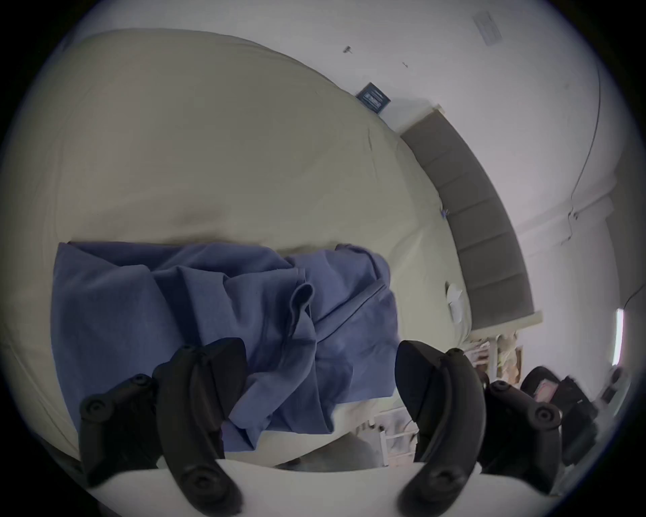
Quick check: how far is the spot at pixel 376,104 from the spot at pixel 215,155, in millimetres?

Straight line: 1087 millimetres.

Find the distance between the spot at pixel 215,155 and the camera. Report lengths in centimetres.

The depth is 17.9 centimetres.

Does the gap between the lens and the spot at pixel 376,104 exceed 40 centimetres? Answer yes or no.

Yes

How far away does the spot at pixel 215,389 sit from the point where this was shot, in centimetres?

It's 6.0 centimetres away.

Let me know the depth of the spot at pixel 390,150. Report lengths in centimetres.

Around 60.1 centimetres.

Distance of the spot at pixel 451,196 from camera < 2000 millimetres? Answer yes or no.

Yes

